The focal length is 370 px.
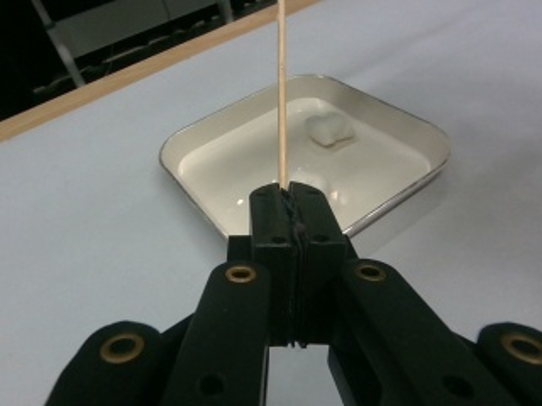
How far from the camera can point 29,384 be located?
0.170 metres

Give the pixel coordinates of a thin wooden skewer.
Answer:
(282,93)

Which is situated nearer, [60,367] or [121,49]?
[60,367]

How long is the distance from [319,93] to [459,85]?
0.358 feet

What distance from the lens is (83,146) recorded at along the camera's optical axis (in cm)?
31.1

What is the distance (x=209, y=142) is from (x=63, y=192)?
0.384 feet

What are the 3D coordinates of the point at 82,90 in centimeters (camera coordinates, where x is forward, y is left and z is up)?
(43.4, 23.0, 13.8)

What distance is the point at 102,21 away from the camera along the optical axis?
149.5 cm

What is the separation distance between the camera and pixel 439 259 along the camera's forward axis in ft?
0.631

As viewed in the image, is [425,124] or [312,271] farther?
[425,124]

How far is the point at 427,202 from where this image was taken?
0.219 metres

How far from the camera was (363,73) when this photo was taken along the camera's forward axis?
329 mm

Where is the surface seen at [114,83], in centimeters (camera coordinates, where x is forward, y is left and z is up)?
(43.5, 19.0, 14.5)

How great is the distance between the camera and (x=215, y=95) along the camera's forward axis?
1.109ft

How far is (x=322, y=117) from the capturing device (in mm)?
264

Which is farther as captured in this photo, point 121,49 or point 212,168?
point 121,49

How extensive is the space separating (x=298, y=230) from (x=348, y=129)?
19.2cm

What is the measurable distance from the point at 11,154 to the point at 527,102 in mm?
423
